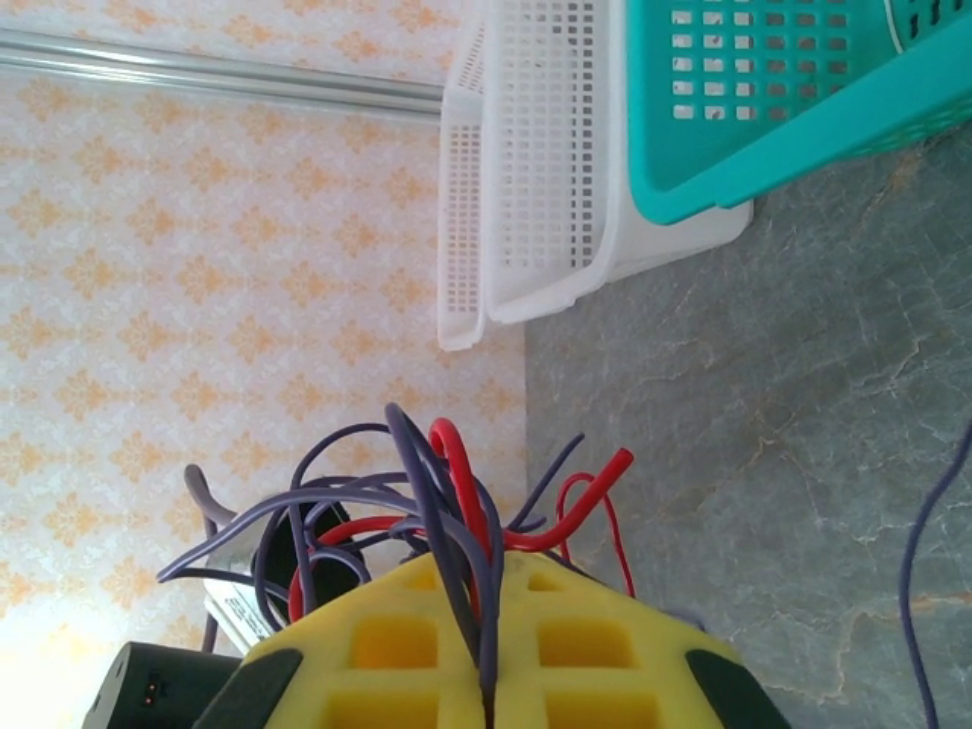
[INFO] fingertip-to-teal basket @ (754, 91) displacement (m): right 0.11, up 0.07, forward 0.21
